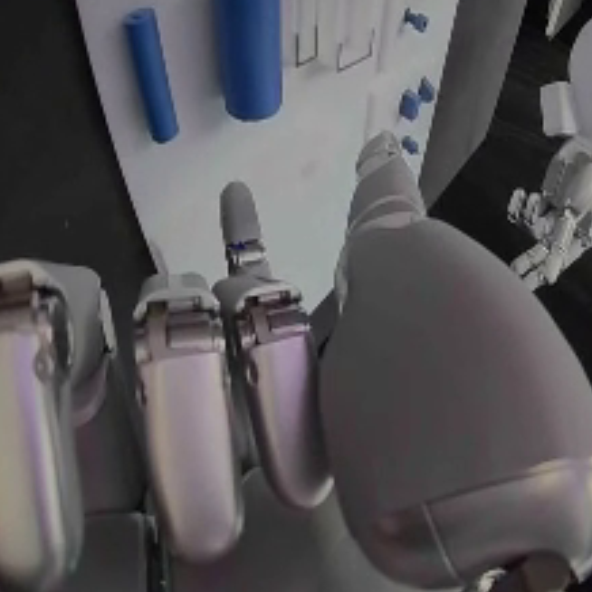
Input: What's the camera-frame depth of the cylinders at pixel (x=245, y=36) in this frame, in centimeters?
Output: 15.1 centimeters
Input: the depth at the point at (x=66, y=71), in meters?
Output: 0.127 meters
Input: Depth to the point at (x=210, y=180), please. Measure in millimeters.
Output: 219 millimeters
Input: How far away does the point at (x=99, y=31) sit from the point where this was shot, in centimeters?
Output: 12.5 centimeters
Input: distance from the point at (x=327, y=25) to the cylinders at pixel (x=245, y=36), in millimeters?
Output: 81 millimeters
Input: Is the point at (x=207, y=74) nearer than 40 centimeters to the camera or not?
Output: yes
